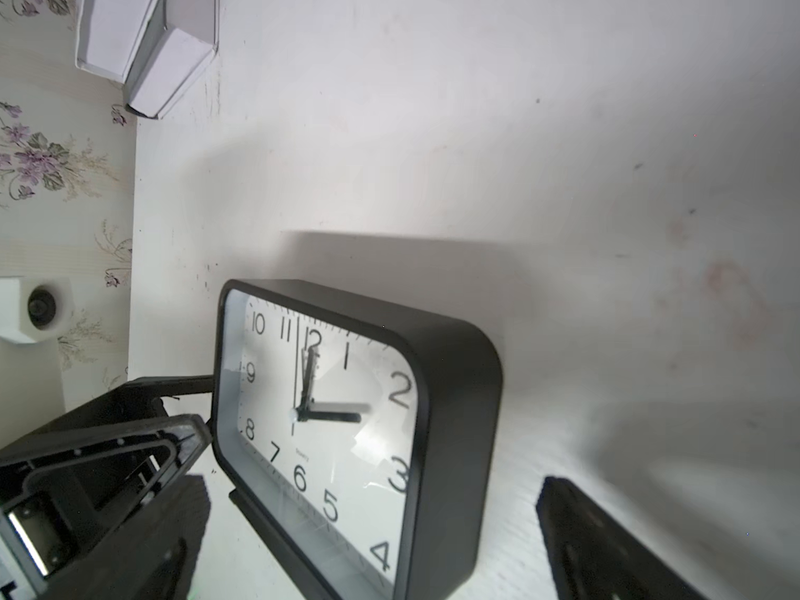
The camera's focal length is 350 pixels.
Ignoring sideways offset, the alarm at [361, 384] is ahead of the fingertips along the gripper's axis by 4 centimeters.
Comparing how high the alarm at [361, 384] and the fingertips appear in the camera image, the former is higher.
